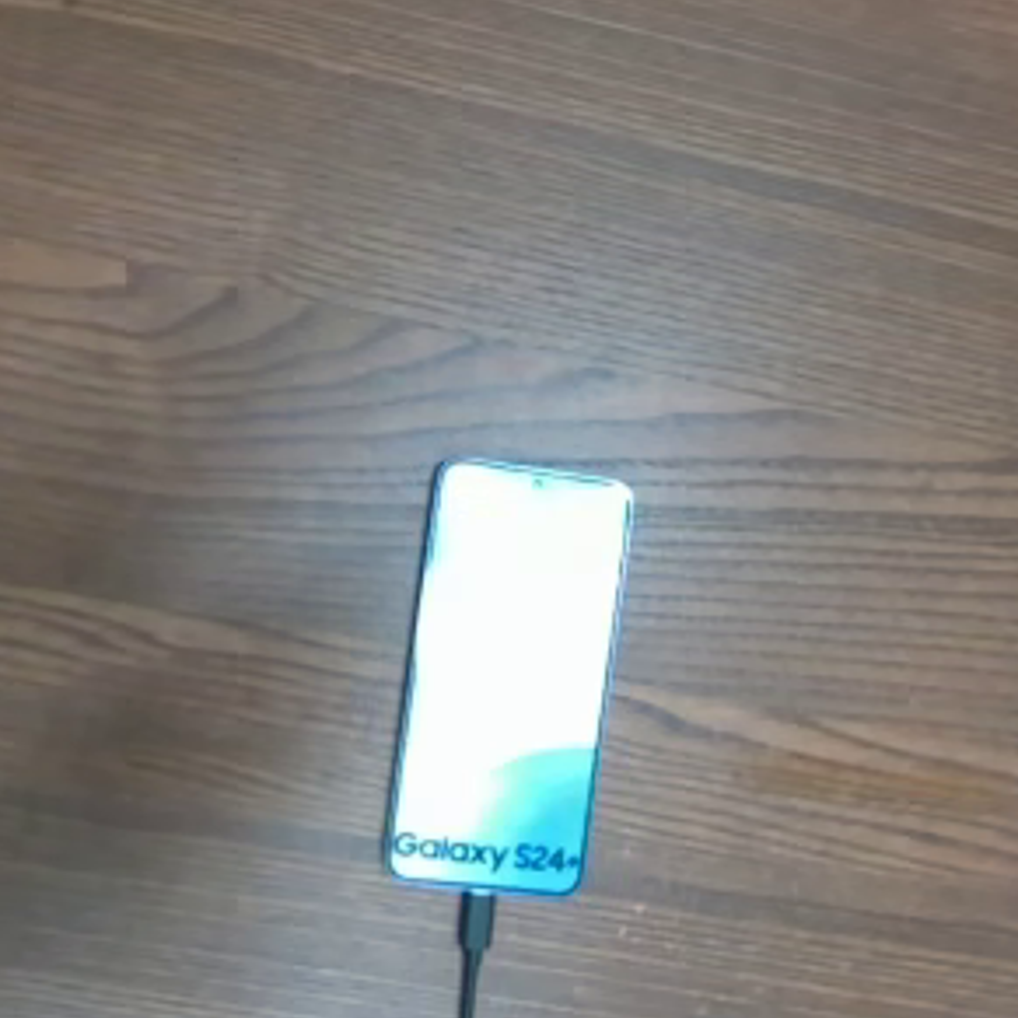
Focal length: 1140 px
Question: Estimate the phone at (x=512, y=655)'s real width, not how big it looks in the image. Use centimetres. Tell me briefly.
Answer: The phone at (x=512, y=655) is approximately 7.4 centimetres in width.

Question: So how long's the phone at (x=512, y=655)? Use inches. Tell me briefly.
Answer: Tip to tip, the phone at (x=512, y=655) measures about 6.2 inches.

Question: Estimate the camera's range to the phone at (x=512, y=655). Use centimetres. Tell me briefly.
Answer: The phone at (x=512, y=655) lies at roughly 42.6 centimetres from the camera.

